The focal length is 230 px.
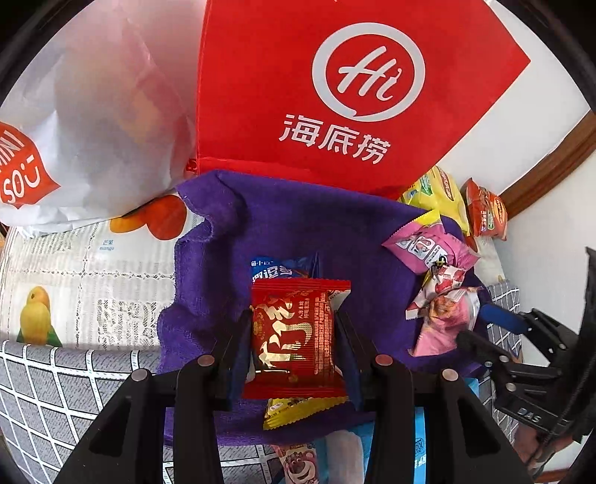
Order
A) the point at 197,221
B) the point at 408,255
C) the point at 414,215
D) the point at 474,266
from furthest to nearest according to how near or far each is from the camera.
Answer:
the point at 474,266, the point at 414,215, the point at 408,255, the point at 197,221

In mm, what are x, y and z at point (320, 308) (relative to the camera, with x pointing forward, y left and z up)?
(107, -13, -24)

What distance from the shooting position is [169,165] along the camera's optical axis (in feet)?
0.576

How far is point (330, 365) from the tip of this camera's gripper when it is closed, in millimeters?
40

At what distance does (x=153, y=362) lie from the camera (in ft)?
0.431

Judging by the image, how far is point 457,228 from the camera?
27.5cm

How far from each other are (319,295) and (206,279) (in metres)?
0.079

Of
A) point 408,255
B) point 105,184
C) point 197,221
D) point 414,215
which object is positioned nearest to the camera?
point 105,184

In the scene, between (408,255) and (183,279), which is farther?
(408,255)

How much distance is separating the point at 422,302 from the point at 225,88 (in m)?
0.251

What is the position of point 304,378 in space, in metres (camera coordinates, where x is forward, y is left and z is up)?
(0.096, -0.005, -0.056)

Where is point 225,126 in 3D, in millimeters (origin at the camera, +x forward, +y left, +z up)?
(145, 50, 98)

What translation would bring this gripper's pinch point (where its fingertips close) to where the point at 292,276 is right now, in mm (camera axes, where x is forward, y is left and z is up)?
(49, 0, 21)

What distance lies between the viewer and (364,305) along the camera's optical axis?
20.7 centimetres

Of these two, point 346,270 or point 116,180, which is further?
point 346,270

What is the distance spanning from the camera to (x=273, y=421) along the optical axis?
0.118 m

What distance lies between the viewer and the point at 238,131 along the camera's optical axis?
0.152 meters

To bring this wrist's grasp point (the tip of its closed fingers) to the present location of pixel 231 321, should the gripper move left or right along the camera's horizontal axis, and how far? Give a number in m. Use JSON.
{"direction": "left", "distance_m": 0.046}

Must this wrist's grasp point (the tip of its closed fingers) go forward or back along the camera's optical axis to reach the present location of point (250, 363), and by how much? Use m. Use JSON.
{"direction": "back", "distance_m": 0.031}

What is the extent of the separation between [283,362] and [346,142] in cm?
16.9

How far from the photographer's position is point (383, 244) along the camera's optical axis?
23.9cm

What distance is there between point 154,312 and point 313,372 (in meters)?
0.133

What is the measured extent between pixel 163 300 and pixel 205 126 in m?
0.139

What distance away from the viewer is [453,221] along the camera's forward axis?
27.4 centimetres

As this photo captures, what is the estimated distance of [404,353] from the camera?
198mm

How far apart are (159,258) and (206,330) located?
88mm

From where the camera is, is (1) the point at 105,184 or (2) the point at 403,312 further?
(2) the point at 403,312
